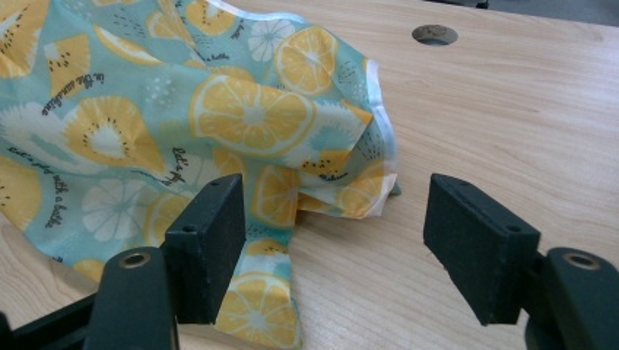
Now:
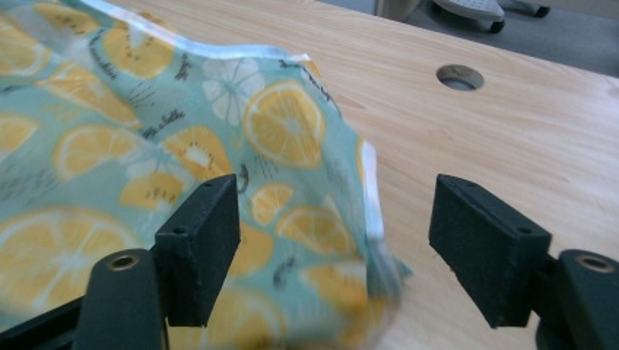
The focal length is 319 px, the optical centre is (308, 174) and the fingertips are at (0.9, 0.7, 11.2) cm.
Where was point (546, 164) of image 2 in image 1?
[517, 99]
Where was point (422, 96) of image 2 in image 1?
[399, 54]
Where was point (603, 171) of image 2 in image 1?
[571, 101]
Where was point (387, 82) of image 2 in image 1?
[366, 45]
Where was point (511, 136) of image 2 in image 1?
[484, 79]
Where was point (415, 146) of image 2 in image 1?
[394, 95]
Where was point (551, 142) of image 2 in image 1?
[521, 81]
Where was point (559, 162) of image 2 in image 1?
[530, 97]
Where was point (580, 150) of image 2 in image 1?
[549, 86]
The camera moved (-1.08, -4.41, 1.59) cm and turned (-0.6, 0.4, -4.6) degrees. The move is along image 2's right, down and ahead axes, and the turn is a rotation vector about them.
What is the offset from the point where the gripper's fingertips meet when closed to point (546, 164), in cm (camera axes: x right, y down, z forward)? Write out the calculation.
In image 1: (517, 99)
Lens distortion: small
Without the rotation = (517, 99) rotated by (0.6, -0.4, 4.6) degrees = (520, 113)
Disparity in y = 113 - 164 = -51 px
Pixels from centre = 113 - 174 = -61 px
Depth = (focal length * move down - pixels from centre * move ahead) / disparity = (319 * (-4.41) - (-61) * 1.59) / (-51) = (-1406.79 - (-96.99)) / (-51) = -1309.8 / (-51) = 25.7 cm
Right of the camera: about 19.4 cm
Down from the camera: about -0.9 cm
Offset = (right, down, depth) - fingertips = (19.4, -0.9, 25.7) - (0.9, 0.7, 11.2) = (18.5, -1.6, 14.5) cm
Between the fingers? no
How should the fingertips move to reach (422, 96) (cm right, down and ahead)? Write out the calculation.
In image 1: (399, 54)
Lens distortion: small
Without the rotation = (399, 54) rotated by (0.6, -0.4, 4.6) degrees = (406, 58)
Disparity in y = 58 - 96 = -38 px
Pixels from centre = 58 - 174 = -116 px
Depth = (focal length * move down - pixels from centre * move ahead) / disparity = (319 * (-4.41) - (-116) * 1.59) / (-38) = (-1406.79 - (-184.44)) / (-38) = -1222.35 / (-38) = 32.2 cm
Right of the camera = (x - centre x) * depth / focal length = (422 - 308) * 32.2 / 319 = 11.5 cm
Down from the camera = (y - centre y) * depth / focal length = (96 - 174) * 32.2 / 319 = -7.9 cm
Offset = (right, down, depth) - fingertips = (11.5, -7.9, 32.2) - (0.9, 0.7, 11.2) = (10.6, -8.6, 21.0) cm
Between the fingers? no
